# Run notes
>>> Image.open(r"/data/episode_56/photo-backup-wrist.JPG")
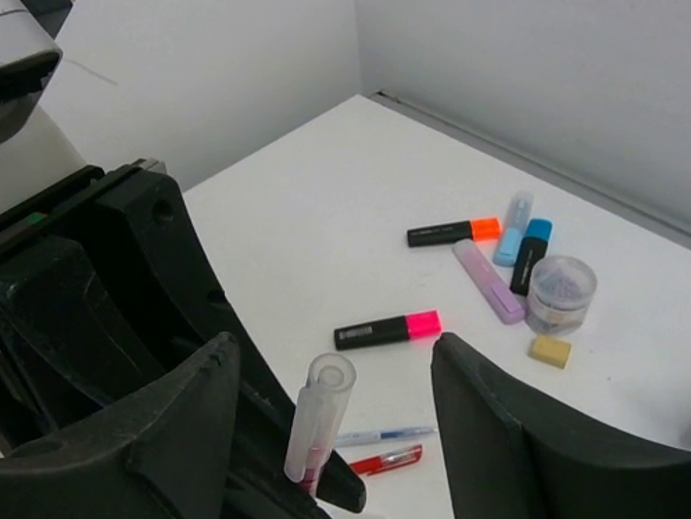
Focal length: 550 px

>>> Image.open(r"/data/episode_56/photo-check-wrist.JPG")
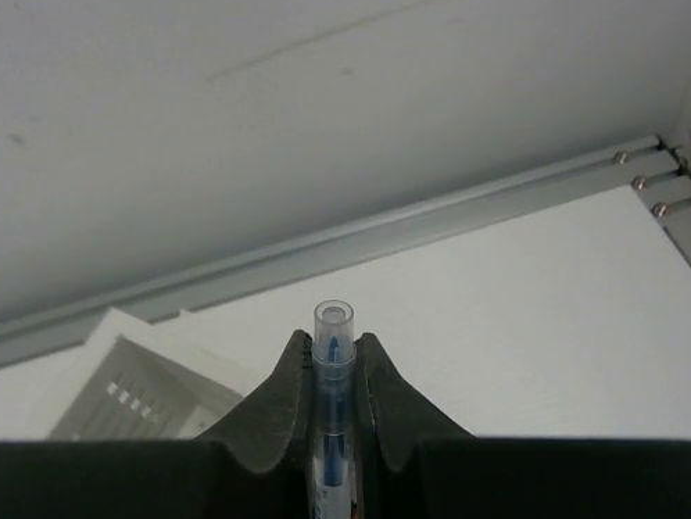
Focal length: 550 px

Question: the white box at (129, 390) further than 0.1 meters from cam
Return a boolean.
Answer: True

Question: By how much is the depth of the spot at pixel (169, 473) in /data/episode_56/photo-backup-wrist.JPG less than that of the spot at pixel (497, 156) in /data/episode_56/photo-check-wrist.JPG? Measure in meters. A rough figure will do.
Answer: 0.37

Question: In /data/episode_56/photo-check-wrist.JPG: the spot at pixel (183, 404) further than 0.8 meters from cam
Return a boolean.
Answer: False

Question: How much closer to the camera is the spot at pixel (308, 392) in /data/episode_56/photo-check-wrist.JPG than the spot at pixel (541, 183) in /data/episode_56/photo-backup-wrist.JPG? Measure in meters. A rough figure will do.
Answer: 0.58

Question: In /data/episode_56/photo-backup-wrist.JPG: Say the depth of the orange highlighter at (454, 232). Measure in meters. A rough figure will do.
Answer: 0.62

